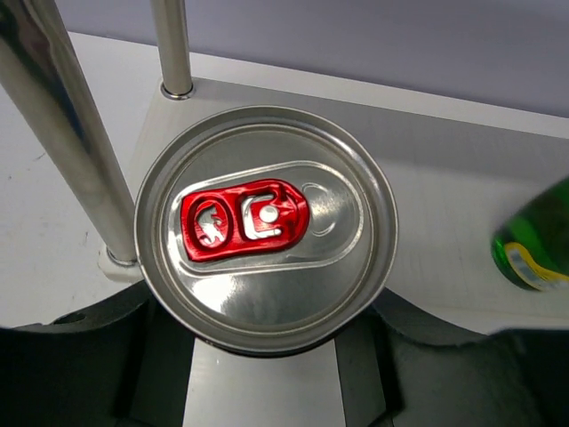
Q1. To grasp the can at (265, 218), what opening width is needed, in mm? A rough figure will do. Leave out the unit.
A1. 64

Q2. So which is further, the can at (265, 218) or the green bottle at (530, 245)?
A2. green bottle

